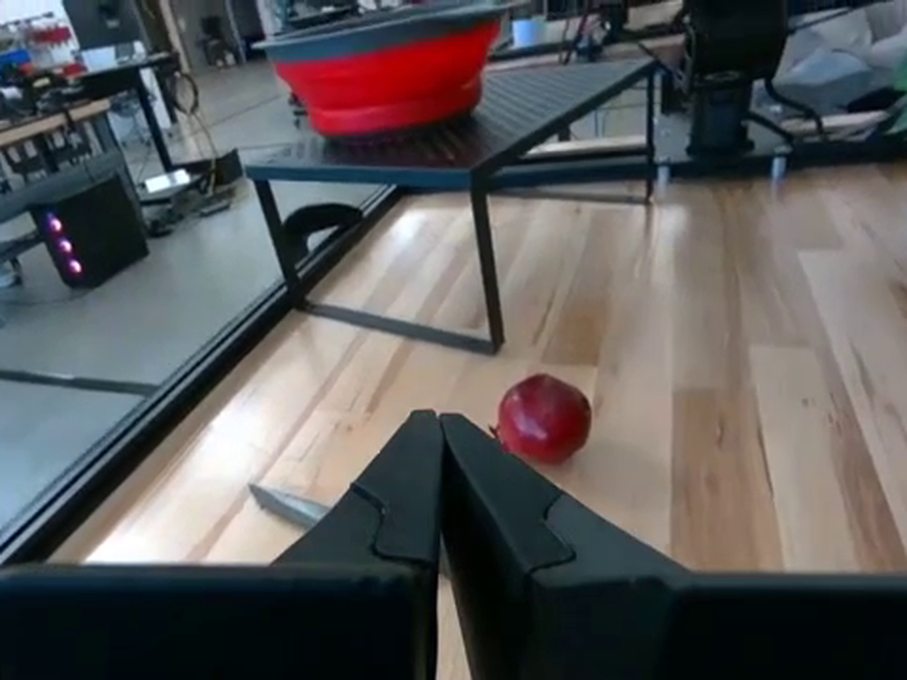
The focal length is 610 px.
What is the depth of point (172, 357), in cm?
240.1
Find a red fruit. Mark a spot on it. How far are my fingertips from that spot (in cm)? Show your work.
Where the fingertips would meet: at (440, 452), depth ~ 11.0 cm
Red fruit: at (545, 414), depth ~ 31.2 cm
Ahead = object depth - fingertip depth = 31.2 - 11.0 = 20.2 cm
Right of the fingertips ~ 7.2 cm
Down from the fingertips ~ 1.6 cm
Distance = sqrt(ahead**2 + right**2 + down**2) = sqrt(20.2**2 + 7.2**2 + 1.6**2) = 21.5 cm
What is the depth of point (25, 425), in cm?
220.8
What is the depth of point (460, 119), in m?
0.473
